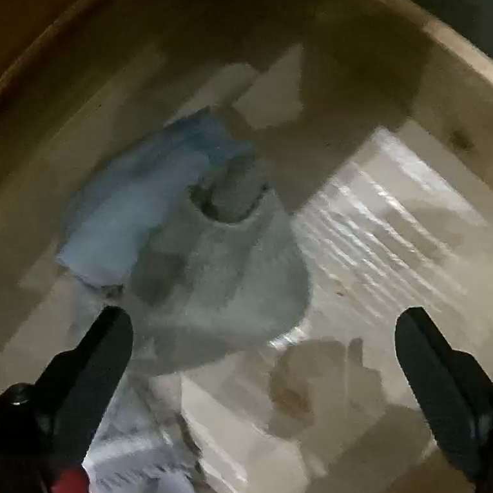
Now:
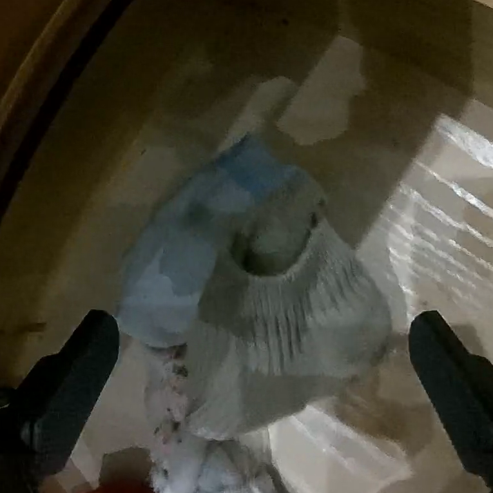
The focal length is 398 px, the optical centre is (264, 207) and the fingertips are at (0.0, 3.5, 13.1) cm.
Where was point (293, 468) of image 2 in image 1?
[199, 418]
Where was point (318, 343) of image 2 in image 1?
[244, 298]
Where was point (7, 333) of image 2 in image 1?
out of view
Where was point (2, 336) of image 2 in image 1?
out of view
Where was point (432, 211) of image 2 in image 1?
[357, 205]
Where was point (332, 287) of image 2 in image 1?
[264, 251]
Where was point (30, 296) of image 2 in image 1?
out of view
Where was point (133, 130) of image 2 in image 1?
[95, 86]
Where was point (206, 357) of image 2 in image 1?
[144, 300]
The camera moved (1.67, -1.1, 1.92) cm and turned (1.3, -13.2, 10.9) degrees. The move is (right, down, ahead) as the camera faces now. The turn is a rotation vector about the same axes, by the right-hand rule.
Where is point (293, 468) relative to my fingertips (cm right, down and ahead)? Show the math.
In image 1: (199, 418)
Lens distortion: too large to triangulate
Depth by eye ≈ 16.1 cm
Right of the camera ≈ 1.4 cm
Down from the camera ≈ 12.6 cm
From the fingertips = (right, down, depth) − fingertips = (1.4, 12.6, 16.1) − (0.0, 3.5, 13.1) = (1.4, 9.1, 3.0) cm
Between the fingers? no
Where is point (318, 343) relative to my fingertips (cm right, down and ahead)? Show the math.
In image 1: (244, 298)
Lens distortion: too large to triangulate
Depth by eye ≈ 13.6 cm
Right of the camera ≈ 2.0 cm
Down from the camera ≈ 4.9 cm
From the fingertips = (right, down, depth) − fingertips = (2.0, 4.9, 13.6) − (0.0, 3.5, 13.1) = (2.0, 1.4, 0.5) cm
Between the fingers? maybe
